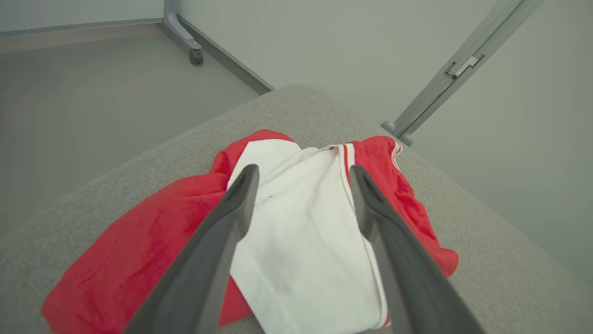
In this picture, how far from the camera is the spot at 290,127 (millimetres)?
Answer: Around 288 mm.
